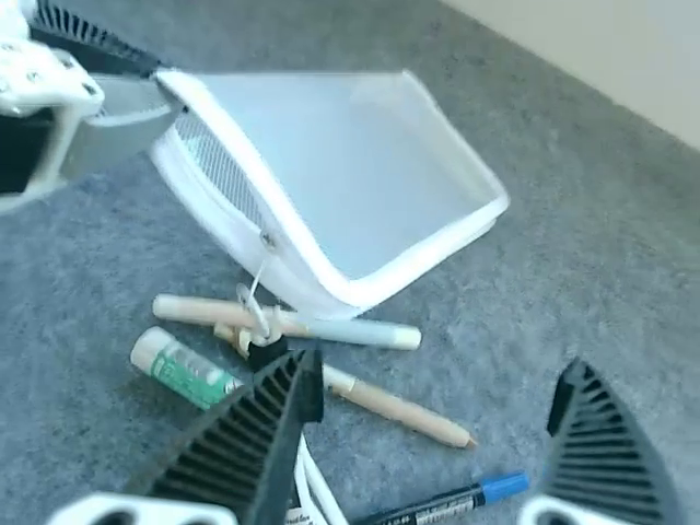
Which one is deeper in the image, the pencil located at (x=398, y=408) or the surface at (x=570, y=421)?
The pencil located at (x=398, y=408)

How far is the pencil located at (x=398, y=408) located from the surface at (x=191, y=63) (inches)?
12.1 inches

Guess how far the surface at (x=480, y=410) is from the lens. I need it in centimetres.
25.9 centimetres

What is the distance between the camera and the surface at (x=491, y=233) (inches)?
13.1 inches

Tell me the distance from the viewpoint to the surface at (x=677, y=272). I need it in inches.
13.4 inches

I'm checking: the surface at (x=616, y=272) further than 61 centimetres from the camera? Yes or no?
No

